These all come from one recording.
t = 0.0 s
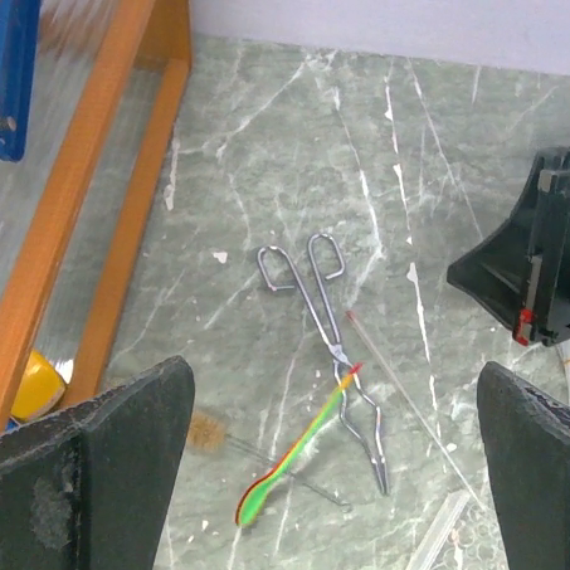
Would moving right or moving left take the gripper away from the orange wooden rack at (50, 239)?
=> right
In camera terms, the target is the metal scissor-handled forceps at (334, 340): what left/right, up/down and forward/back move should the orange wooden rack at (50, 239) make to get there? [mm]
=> right: 145, down: 66, forward: 185
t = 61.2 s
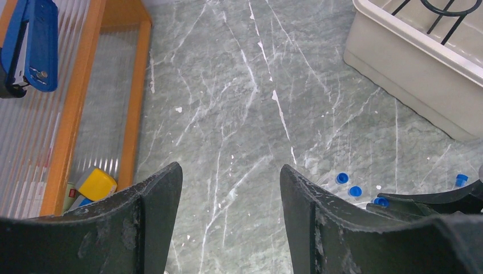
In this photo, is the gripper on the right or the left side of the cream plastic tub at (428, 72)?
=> left
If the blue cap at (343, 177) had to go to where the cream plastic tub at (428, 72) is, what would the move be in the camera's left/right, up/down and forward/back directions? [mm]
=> right: 92, up: 151, back: 61
